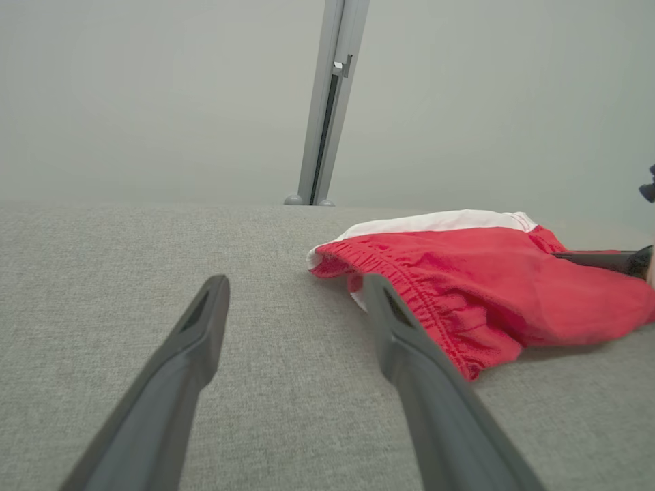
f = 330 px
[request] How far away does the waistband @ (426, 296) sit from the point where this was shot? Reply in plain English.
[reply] Roughly 7.1 in.
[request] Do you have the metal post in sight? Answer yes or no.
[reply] Yes.
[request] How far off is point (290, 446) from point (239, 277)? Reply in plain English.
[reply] About 4.7 in.
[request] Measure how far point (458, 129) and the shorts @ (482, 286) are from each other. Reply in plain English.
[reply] Roughly 22.9 in in a straight line.
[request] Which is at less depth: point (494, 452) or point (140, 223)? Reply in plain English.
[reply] The closer one is point (494, 452).
